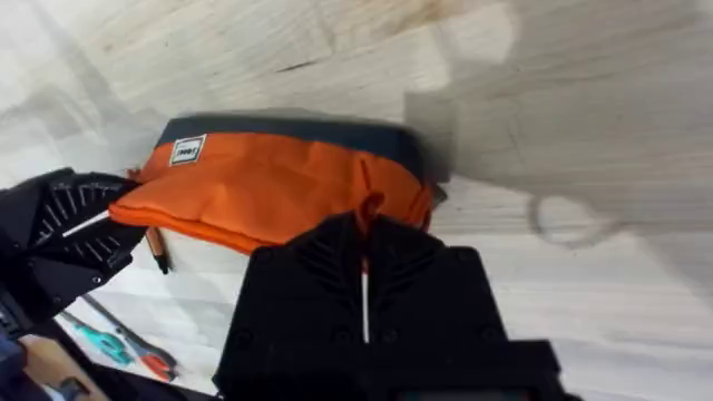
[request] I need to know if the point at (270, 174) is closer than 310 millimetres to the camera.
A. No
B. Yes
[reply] B. Yes
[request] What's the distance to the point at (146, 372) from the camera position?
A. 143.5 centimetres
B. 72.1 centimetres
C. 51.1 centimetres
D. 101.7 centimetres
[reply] B. 72.1 centimetres
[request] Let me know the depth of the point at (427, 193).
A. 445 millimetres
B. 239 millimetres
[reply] B. 239 millimetres
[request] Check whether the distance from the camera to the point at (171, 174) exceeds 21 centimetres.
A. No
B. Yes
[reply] B. Yes
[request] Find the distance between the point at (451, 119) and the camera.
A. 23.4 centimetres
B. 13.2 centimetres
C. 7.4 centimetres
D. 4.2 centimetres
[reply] A. 23.4 centimetres
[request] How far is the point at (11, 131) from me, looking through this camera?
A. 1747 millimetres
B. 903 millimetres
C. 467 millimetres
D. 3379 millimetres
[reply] C. 467 millimetres
